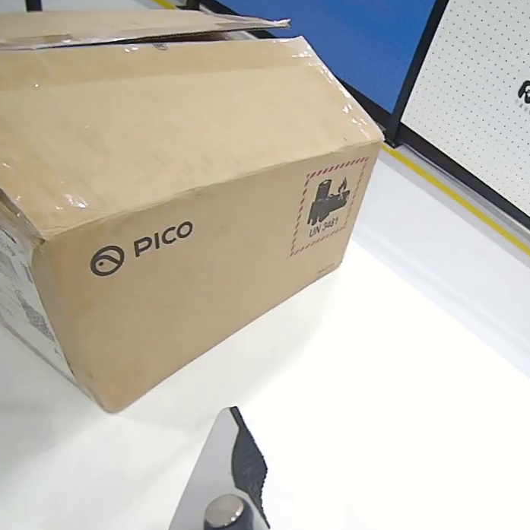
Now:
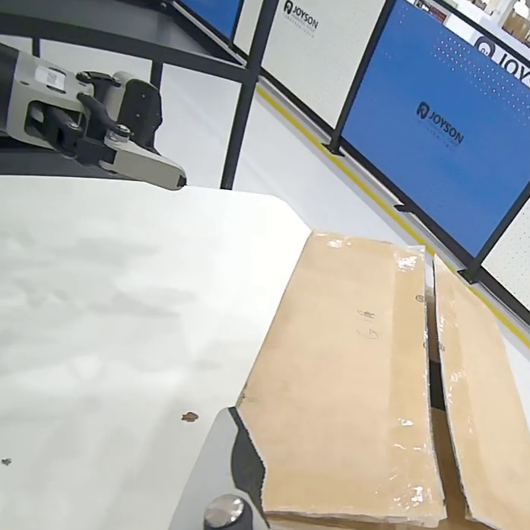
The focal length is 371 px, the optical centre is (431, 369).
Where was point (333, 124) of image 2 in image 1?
out of view
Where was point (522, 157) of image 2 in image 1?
out of view
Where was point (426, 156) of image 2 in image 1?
out of view
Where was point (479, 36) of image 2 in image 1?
out of view
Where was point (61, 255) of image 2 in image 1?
out of view
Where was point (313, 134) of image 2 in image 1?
out of view
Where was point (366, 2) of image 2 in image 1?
out of view
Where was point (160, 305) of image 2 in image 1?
out of view
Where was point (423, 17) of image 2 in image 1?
out of view
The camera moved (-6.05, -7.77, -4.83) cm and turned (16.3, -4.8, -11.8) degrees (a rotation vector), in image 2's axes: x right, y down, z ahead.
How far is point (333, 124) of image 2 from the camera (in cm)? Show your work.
In image 1: out of view, so can't triangulate
Depth by eye ≈ 254.4 cm
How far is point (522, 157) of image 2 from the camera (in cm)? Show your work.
In image 1: out of view, so can't triangulate
Depth by eye ≈ 209.4 cm
